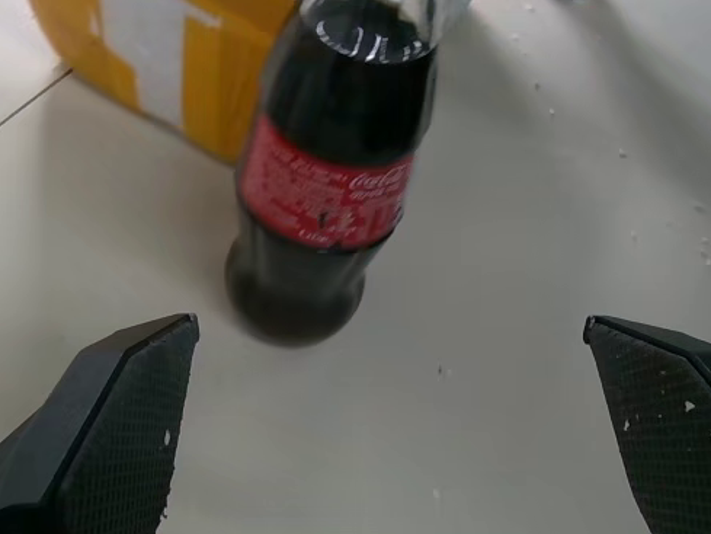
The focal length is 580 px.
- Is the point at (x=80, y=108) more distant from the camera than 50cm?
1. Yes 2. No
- 2
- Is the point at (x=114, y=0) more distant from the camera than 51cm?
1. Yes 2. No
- 2
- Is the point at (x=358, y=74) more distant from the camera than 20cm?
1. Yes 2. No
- 2
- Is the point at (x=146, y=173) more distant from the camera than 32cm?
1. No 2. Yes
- 1
